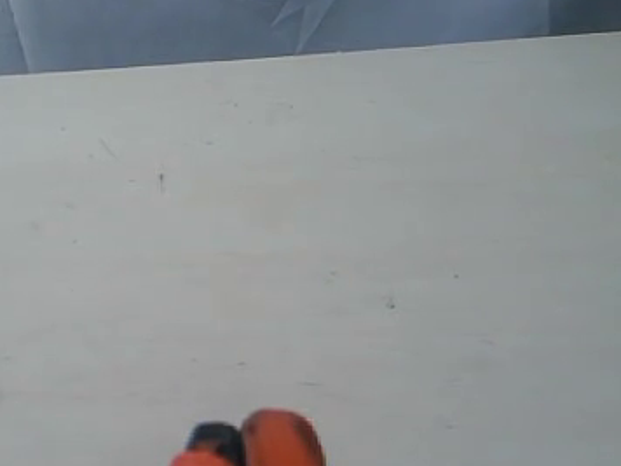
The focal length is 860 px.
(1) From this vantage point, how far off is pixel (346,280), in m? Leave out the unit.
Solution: 0.431
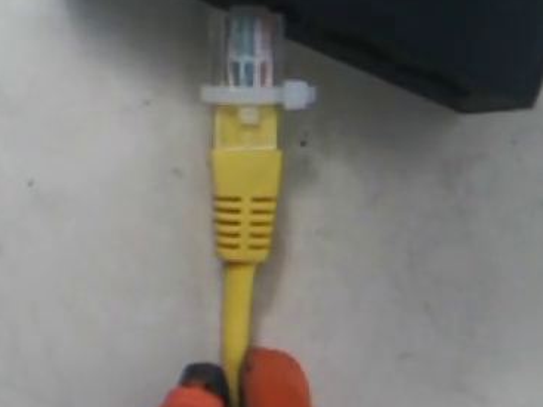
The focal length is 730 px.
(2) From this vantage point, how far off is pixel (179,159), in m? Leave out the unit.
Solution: 0.129
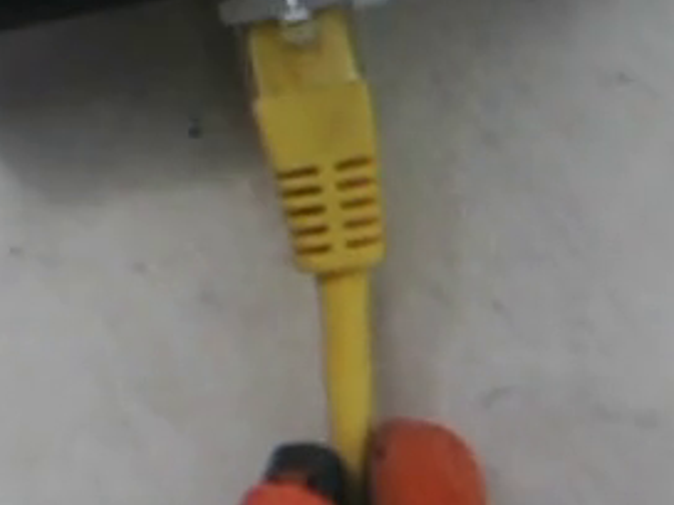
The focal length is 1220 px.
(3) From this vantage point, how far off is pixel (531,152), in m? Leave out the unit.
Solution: 0.136
